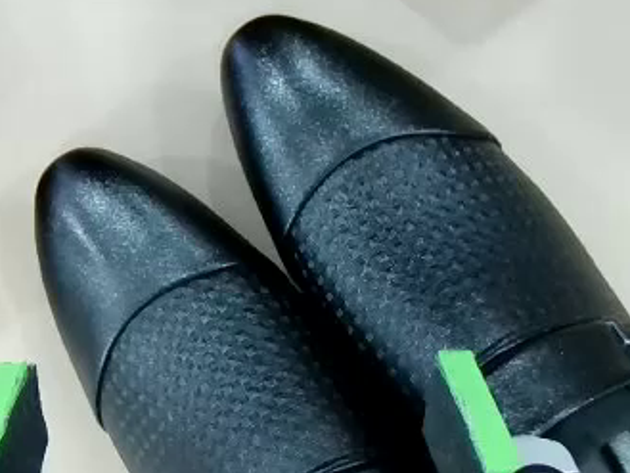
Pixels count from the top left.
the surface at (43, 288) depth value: 254 mm
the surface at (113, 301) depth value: 211 mm
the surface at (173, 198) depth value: 225 mm
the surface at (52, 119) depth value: 257 mm
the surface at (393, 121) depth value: 215 mm
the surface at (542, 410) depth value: 161 mm
